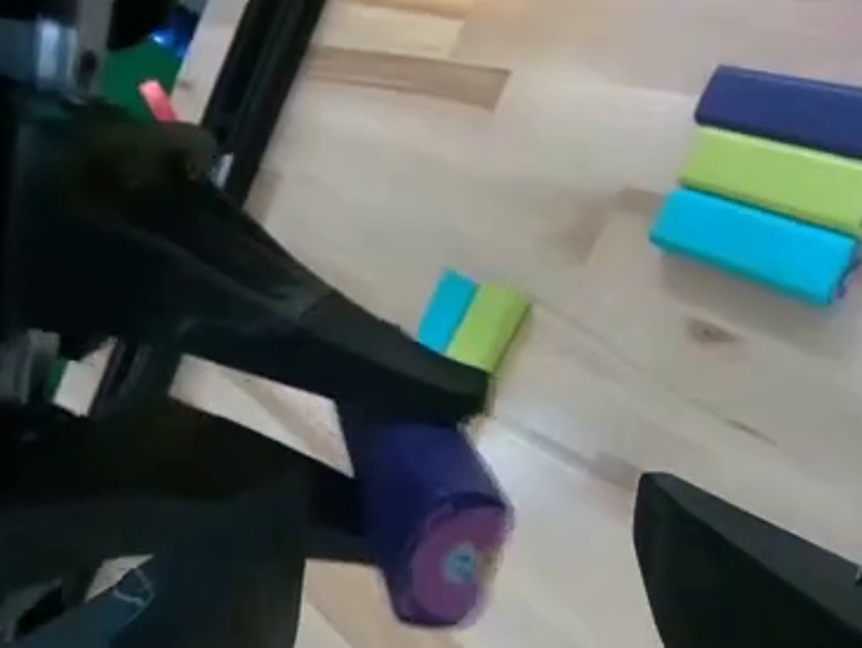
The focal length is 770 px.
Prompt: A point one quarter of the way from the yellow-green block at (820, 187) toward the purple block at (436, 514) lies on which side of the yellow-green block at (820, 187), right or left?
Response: left

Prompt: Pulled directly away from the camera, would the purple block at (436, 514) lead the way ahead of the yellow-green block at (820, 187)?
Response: no

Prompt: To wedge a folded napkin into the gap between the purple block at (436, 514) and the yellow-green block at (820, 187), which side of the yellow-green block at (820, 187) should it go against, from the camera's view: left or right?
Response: left

